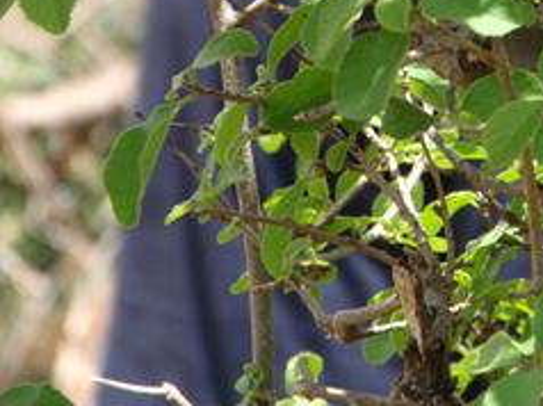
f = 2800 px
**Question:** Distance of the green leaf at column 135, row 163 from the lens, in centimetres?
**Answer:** Approx. 107.1 centimetres.

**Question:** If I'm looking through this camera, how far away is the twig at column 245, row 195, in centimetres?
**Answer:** Approx. 129.8 centimetres.

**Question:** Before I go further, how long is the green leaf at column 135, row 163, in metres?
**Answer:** Approx. 0.048 metres.

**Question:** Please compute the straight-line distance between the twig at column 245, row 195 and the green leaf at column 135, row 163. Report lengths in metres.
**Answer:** Approx. 0.232 metres.

